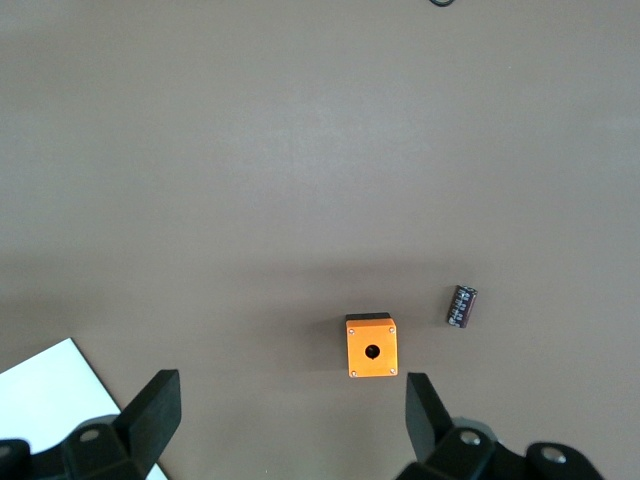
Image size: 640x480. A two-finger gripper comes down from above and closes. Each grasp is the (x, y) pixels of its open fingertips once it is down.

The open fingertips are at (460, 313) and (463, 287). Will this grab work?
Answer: No

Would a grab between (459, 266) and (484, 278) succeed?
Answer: No

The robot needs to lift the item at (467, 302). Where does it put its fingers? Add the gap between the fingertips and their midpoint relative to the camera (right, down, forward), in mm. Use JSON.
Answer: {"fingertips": [[445, 300], [473, 310]], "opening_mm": 48, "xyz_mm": [219, 102, 616]}

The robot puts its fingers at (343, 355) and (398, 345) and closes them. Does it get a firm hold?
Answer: Yes

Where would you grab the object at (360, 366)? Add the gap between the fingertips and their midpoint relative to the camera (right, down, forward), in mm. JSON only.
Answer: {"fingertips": [[341, 344], [399, 341]], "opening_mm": 90, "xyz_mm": [75, 159, 604]}

